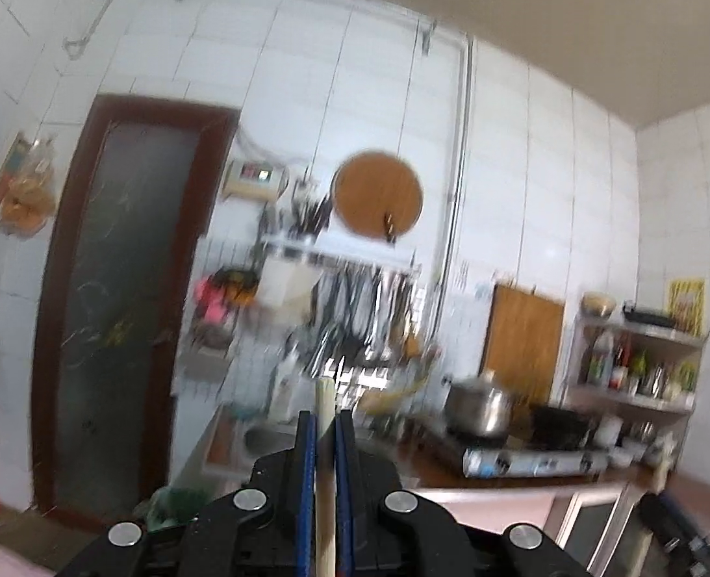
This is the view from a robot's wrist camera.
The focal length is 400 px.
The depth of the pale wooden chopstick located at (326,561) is 0.1 m.
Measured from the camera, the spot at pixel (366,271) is 1.5 m away.
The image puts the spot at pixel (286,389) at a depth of 1.4 m.
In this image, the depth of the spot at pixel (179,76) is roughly 1.4 m.
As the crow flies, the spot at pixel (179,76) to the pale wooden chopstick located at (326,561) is 1.8 m.
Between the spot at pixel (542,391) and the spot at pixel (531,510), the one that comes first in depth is the spot at pixel (531,510).
